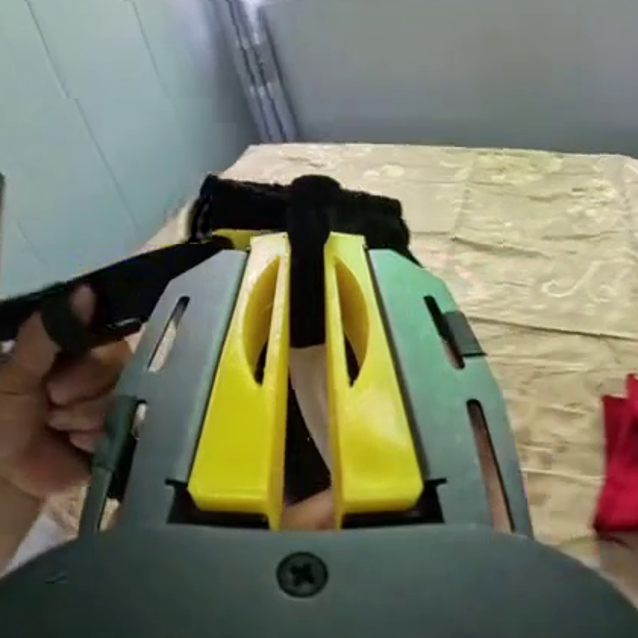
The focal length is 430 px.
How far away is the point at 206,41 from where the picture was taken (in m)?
2.829

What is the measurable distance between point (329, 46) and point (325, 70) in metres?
0.199

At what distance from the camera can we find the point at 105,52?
2.212 metres

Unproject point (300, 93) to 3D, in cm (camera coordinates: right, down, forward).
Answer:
(-14.6, -178.5, 309.3)

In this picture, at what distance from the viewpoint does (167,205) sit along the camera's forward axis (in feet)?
10.037

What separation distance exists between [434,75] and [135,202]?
2299 mm

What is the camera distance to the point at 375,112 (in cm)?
296.3

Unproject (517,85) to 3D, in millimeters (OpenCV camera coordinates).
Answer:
(1339, -1511, 2388)

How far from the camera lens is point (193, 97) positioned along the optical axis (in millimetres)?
2934

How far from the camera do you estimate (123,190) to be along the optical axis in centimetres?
271.1

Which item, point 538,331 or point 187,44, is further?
point 187,44

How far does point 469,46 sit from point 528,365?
223.3cm

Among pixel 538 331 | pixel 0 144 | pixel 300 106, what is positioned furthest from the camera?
pixel 300 106

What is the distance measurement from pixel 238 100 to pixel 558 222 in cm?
285.6

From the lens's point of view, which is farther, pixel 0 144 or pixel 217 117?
pixel 217 117

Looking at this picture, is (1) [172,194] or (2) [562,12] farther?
(1) [172,194]

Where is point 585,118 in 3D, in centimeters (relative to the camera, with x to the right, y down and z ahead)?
(181.9, -128.9, 234.6)

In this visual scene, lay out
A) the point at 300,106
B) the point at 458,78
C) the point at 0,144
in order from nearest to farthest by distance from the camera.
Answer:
the point at 0,144, the point at 458,78, the point at 300,106

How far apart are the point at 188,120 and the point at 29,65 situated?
4.334 ft

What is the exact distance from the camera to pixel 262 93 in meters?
3.188

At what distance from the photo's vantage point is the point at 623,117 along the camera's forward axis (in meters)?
2.213

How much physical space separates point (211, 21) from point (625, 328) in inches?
134.20

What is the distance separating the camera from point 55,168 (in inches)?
87.95
